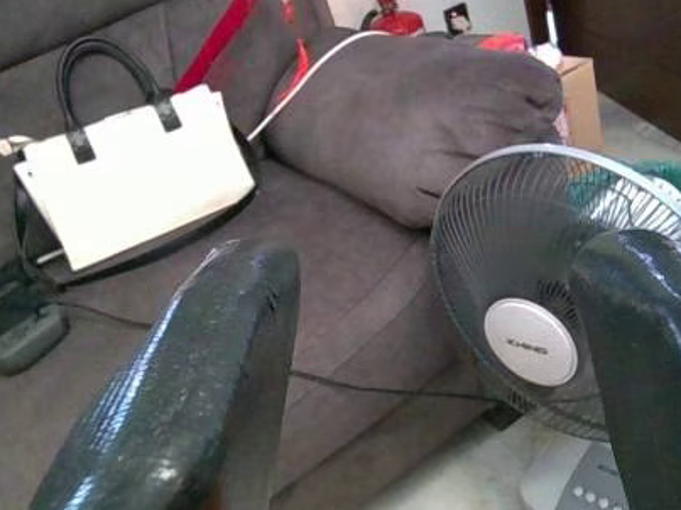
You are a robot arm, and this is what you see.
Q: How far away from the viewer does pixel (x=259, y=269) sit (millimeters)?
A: 86 mm
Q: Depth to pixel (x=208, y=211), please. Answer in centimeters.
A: 102 cm
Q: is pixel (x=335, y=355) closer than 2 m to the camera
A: Yes
